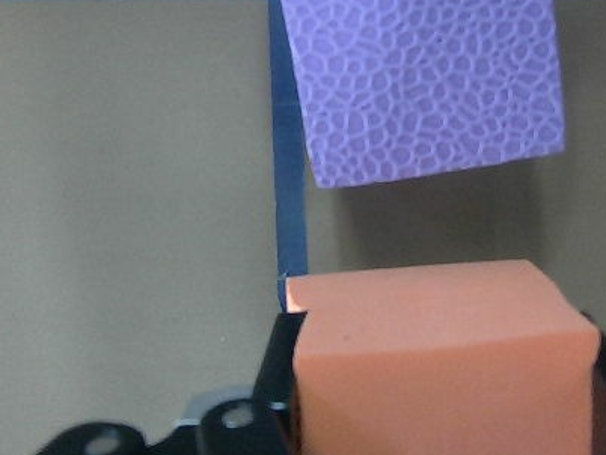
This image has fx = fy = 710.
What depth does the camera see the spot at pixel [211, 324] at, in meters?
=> Roughly 0.249 meters.
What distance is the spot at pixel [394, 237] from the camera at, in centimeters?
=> Approximately 23.3 centimeters.
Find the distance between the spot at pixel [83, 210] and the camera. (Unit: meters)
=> Looks like 0.240 meters.
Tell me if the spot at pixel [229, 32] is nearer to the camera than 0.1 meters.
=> no
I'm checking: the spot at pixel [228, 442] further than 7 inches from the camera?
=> no
